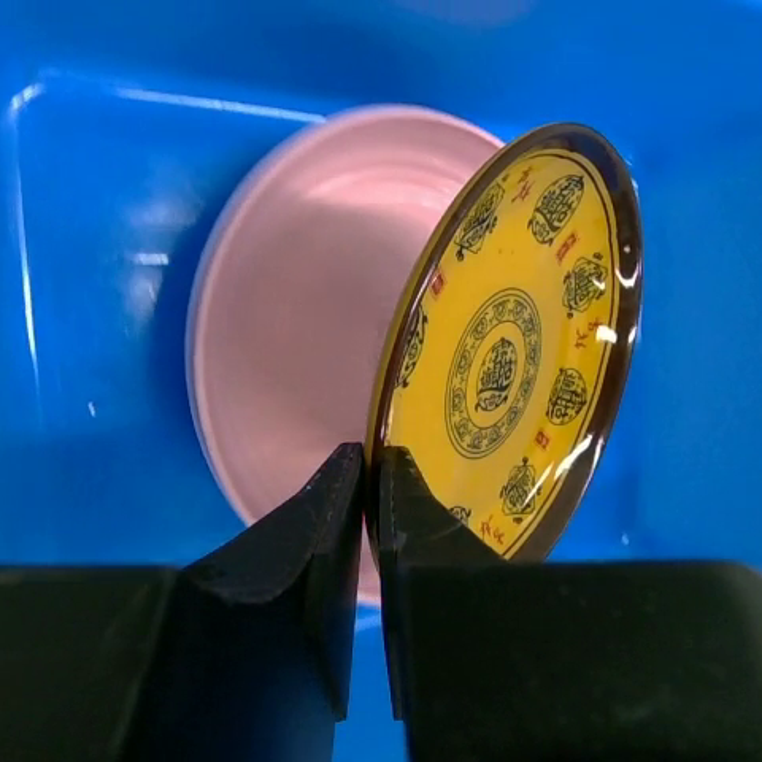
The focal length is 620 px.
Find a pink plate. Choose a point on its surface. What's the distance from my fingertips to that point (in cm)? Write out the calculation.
Where the fingertips would meet: at (382, 457), depth ≈ 14.9 cm
Pink plate: at (319, 237), depth ≈ 24.0 cm
Forward = object depth − fingertip depth = 24.0 − 14.9 = 9.1 cm
Right of the fingertips ≈ -2.8 cm
Down from the fingertips ≈ -7.5 cm
Distance = √(forward² + right² + down²) = √(9.1² + (-2.8)² + (-7.5)²) = 12.1 cm
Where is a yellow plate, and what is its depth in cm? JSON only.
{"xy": [507, 353], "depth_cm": 18.9}
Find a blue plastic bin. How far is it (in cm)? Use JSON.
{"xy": [76, 135], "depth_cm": 22.0}
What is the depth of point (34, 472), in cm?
21.6
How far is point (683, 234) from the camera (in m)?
0.344
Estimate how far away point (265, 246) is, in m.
0.221
